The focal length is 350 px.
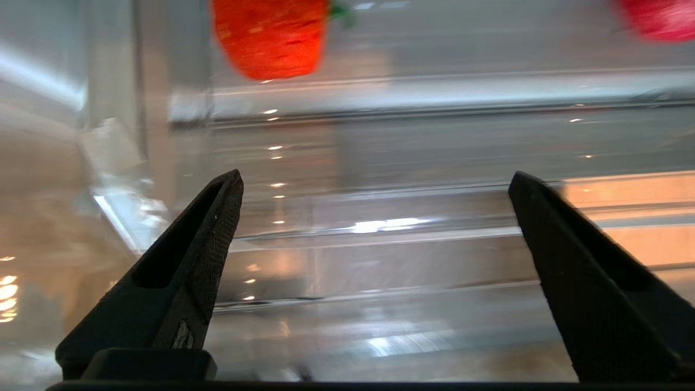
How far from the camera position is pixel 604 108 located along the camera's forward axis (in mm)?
294

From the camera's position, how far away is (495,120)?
29.3 cm

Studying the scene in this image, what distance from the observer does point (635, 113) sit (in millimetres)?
295

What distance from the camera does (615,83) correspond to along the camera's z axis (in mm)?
284

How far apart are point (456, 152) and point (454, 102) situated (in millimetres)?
41

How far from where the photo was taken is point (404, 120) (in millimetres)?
286

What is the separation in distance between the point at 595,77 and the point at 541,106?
0.043m

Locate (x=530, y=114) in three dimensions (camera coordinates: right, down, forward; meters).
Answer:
(0.153, -0.067, 0.293)

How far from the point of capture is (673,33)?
0.252 meters

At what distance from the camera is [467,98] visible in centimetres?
28.7

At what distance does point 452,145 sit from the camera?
290 millimetres

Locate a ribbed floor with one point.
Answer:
[380, 260]

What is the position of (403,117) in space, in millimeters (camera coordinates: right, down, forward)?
(45, -63, 286)

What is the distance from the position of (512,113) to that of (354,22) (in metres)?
0.152
